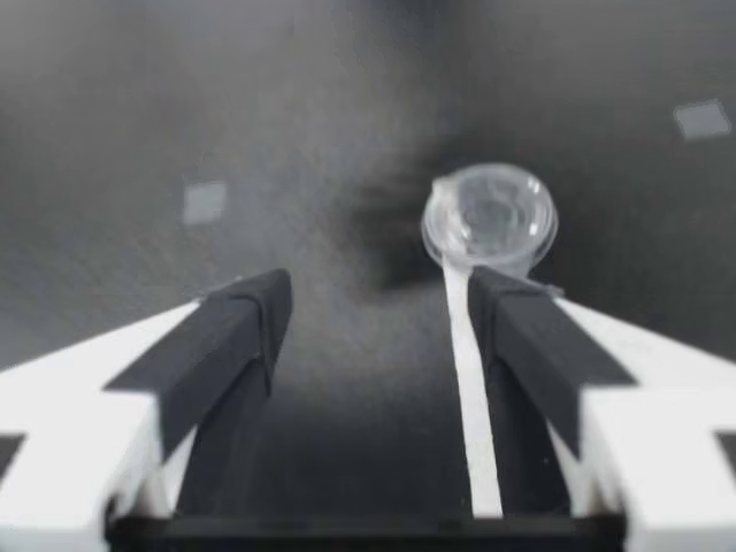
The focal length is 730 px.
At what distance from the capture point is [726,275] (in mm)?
258

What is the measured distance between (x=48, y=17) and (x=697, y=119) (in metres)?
0.378

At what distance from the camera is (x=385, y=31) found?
37.5cm

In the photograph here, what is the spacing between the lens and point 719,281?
0.843 feet

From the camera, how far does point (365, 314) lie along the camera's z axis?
0.906 ft

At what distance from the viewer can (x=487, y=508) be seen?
225 millimetres

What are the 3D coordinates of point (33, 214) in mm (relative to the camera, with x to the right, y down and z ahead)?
(-155, -34, 344)

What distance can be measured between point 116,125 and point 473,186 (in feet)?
0.654

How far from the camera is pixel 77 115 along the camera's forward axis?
38.2cm

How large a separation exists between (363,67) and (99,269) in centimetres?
15.9

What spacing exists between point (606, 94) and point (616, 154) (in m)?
0.036

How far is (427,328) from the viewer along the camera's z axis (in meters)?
0.268

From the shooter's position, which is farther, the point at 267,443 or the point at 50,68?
the point at 50,68

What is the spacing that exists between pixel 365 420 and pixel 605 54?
0.205 meters

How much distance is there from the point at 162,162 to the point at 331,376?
149 mm

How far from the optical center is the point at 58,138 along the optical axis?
374 millimetres

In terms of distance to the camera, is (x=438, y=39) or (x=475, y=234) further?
(x=438, y=39)

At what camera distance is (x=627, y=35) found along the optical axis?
34.0cm

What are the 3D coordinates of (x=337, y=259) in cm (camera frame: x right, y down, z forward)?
(-1.1, -1.1, 29.3)

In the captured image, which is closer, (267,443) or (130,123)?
(267,443)

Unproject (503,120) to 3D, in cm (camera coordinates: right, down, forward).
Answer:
(6.1, -7.3, 32.2)
